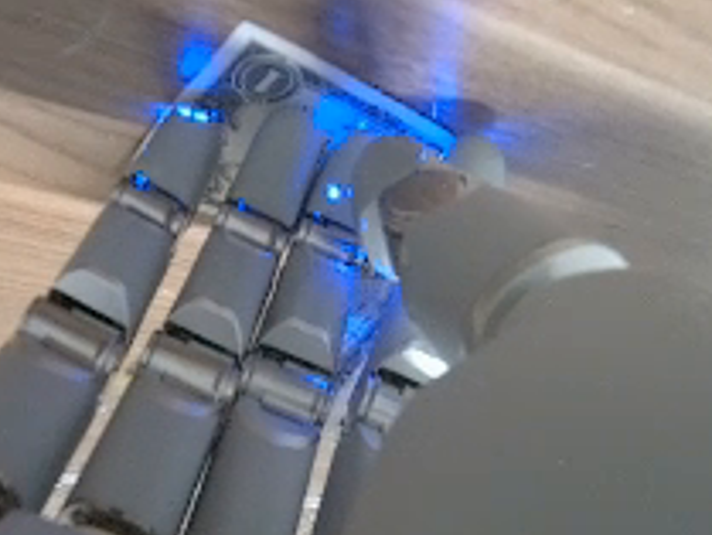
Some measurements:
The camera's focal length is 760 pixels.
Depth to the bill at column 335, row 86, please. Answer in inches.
About 5.8 in.
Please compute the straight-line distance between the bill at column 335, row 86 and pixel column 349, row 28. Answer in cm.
Looks like 0.9 cm.
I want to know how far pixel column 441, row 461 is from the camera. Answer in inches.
I'd estimate 2.4 in.
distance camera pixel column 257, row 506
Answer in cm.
The depth is 10.2 cm.
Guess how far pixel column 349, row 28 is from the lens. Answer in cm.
I'd say 14.4 cm.
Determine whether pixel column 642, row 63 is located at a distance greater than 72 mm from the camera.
yes
